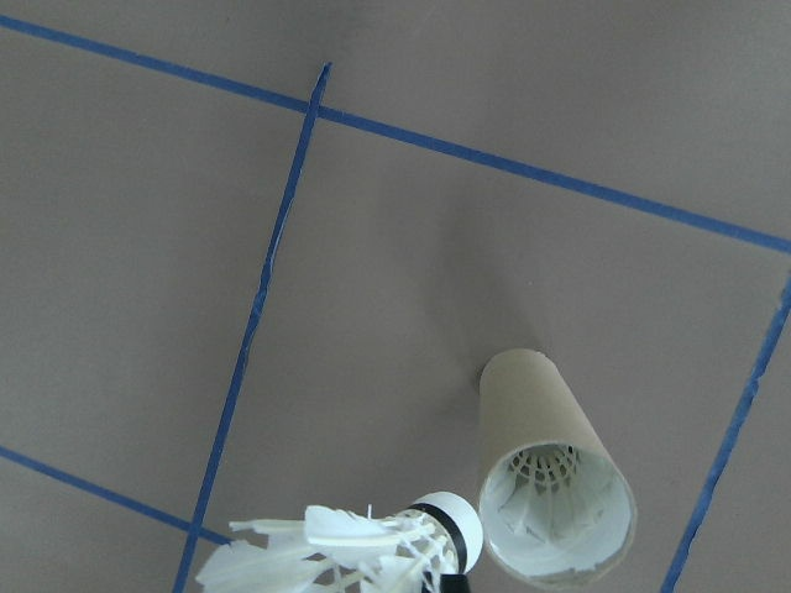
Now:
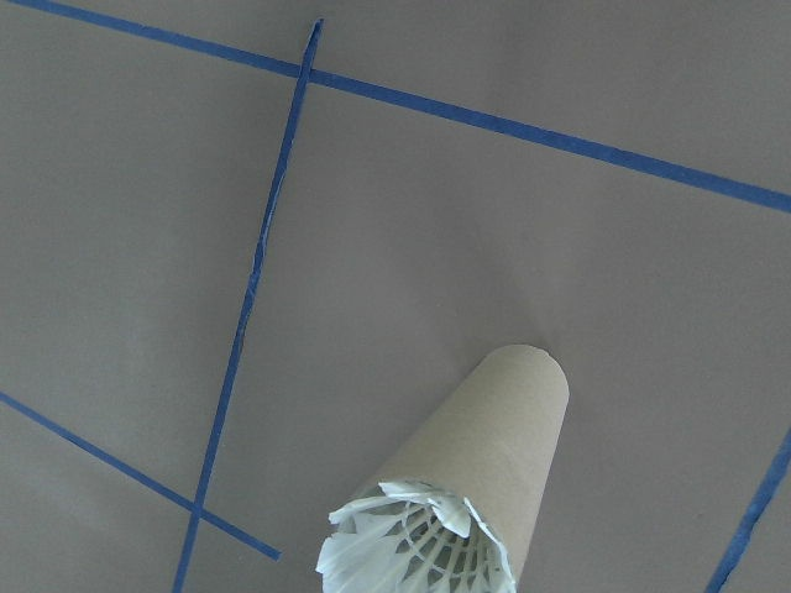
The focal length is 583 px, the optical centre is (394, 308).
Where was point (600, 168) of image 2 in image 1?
[582, 200]
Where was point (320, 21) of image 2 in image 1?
[329, 64]
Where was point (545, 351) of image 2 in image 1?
[542, 353]
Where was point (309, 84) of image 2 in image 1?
[318, 120]
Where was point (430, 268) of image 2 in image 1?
[436, 285]
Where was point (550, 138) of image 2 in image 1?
[541, 174]
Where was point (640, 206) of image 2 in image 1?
[616, 232]
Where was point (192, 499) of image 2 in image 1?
[189, 519]
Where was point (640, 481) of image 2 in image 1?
[620, 459]
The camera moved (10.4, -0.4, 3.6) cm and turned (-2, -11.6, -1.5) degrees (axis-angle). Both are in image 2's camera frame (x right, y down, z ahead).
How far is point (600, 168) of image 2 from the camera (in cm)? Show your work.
In image 1: (582, 200)
Lens distortion: small
With the camera's turn undone = (582, 200) rotated by (2, 11.6, 1.5) degrees = (729, 175)
Shift in x = 729 - 600 = 129 px
Pixels from centre = 729 - 394 = 335 px
Depth = (focal length · move right - pixels from centre · move ahead) / shift = (583 · 10.4 - 335 · 3.6) / 129 = (6063.2 - 1206) / 129 = 4857.2 / 129 = 37.7 cm
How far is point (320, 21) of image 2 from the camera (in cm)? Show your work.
In image 1: (329, 64)
Lens distortion: small
With the camera's turn undone = (329, 64) rotated by (2, 11.6, 1.5) degrees = (454, 40)
Shift in x = 454 - 320 = 134 px
Pixels from centre = 454 - 394 = 60 px
Depth = (focal length · move right - pixels from centre · move ahead) / shift = (583 · 10.4 - 60 · 3.6) / 134 = (6063.2 - 216) / 134 = 5847.2 / 134 = 43.6 cm
